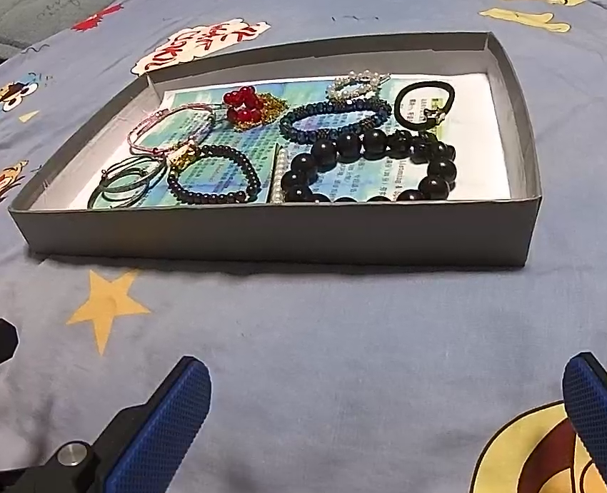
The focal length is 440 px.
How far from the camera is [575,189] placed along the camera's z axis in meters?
0.186

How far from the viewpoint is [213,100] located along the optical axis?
335mm

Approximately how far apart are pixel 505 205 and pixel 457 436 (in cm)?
8.2

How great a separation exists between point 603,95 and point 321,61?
0.694 feet

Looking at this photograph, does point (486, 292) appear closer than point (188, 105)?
Yes

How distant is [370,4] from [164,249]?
41.8cm

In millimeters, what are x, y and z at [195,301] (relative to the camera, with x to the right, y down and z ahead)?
(-49, 24, 193)

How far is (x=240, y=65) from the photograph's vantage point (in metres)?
0.333

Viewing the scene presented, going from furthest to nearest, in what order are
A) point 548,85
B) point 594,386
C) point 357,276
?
point 548,85, point 357,276, point 594,386

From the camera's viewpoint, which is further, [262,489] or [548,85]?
[548,85]

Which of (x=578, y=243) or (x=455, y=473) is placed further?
(x=578, y=243)

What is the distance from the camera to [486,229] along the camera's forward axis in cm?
15.1

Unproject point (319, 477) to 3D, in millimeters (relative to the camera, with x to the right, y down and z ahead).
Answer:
(3, 81, 140)

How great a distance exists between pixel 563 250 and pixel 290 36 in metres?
0.370

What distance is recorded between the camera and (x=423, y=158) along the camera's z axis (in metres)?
0.222

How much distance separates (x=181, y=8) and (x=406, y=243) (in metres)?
0.668

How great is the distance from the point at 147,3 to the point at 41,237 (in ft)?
2.166

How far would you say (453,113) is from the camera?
25.1cm

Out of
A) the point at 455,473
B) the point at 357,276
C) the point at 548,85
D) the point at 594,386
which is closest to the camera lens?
the point at 594,386

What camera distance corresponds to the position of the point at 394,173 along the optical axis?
0.223 m

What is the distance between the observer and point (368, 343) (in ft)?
0.516

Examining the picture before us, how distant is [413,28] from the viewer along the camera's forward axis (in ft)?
1.253

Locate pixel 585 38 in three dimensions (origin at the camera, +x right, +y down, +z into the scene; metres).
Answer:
(0.261, -0.203, 0.323)
